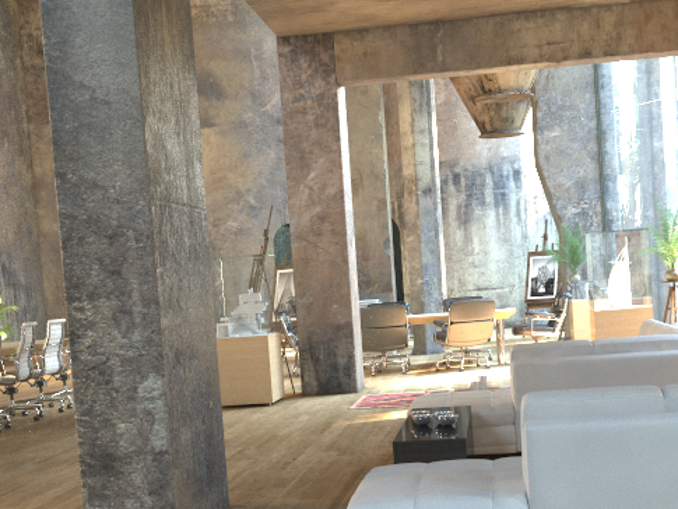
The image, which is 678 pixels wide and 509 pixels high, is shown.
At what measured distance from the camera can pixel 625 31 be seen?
13.0 metres

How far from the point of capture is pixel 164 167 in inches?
234

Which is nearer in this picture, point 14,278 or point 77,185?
point 77,185

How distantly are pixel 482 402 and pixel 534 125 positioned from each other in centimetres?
1252

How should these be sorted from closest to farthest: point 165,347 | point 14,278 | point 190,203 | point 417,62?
point 165,347 < point 190,203 < point 417,62 < point 14,278

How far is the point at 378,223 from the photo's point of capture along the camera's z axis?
66.4 feet

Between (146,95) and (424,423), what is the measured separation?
2366 mm

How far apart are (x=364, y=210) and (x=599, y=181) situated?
377 centimetres

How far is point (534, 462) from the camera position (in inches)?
176

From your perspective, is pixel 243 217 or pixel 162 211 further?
pixel 243 217

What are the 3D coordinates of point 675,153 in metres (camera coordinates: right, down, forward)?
(7.53, -2.23, 27.95)

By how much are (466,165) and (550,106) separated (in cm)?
712

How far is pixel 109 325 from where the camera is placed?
567 cm

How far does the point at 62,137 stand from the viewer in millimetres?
5708

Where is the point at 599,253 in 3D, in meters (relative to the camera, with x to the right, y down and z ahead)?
(12.05, 0.02, 57.37)

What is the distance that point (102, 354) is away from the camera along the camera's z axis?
5.67 m

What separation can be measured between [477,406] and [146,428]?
9.14 ft

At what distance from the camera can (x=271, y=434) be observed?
32.8 ft

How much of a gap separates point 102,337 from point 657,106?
932 inches

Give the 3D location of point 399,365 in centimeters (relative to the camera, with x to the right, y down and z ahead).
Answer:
(84, 156, 1711)

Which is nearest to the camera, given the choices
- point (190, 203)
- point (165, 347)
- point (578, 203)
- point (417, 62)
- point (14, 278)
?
point (165, 347)

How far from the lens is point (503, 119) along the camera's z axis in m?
22.1
